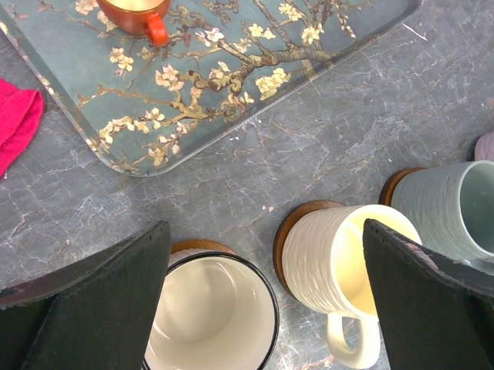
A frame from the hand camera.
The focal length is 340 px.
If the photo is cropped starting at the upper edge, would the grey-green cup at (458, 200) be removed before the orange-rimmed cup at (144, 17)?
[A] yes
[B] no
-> [B] no
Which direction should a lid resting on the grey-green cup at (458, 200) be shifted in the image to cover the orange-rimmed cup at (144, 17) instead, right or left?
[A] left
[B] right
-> [A] left
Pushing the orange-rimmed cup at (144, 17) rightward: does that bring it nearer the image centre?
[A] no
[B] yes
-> [B] yes
